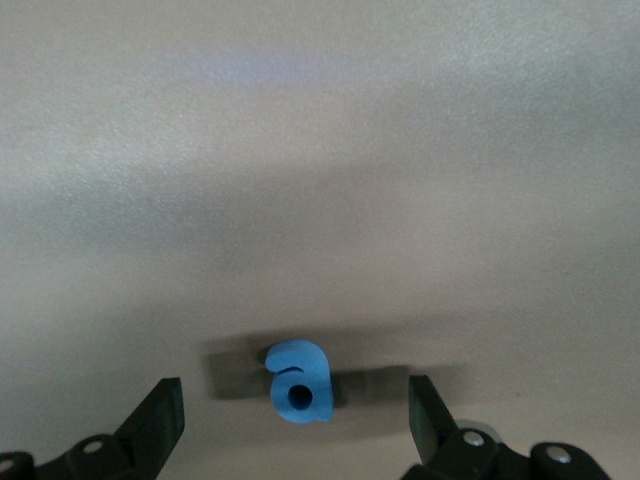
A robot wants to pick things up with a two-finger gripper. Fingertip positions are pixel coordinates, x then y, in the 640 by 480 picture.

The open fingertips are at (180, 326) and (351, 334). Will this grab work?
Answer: No

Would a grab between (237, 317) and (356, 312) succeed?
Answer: No

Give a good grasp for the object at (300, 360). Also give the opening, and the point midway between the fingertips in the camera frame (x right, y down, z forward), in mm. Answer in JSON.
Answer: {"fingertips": [[245, 376], [359, 376]], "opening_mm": 46, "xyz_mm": [-8, 54, 155]}

